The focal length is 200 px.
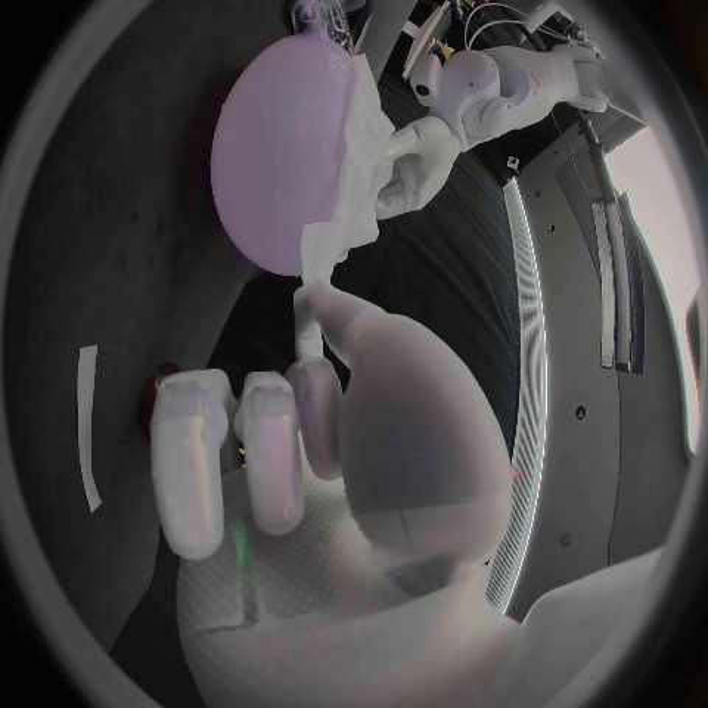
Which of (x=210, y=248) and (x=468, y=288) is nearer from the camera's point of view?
(x=210, y=248)

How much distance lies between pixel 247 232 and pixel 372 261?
0.73 metres

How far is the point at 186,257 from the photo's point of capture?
15.7cm

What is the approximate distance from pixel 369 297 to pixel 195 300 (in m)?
0.63

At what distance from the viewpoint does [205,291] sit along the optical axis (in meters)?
0.22

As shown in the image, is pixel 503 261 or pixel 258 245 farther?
pixel 503 261

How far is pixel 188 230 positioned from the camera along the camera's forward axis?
0.14 m

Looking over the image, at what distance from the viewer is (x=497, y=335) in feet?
3.34

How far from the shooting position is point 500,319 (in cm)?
106.2

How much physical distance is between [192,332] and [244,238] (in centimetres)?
16.4

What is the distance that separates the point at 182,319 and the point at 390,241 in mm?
856

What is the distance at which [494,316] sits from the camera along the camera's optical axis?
1.04 m

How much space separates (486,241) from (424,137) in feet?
4.84

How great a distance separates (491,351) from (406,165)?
43.08 inches

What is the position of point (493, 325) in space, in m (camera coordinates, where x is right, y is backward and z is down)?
(0.875, -1.014, -0.136)

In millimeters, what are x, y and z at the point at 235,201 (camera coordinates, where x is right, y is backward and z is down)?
(-86, -119, -92)

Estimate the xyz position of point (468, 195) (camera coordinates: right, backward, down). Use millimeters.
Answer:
(963, -1242, -1023)

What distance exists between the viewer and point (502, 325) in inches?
41.71

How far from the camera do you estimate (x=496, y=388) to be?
37.01 inches

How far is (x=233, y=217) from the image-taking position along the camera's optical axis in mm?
130
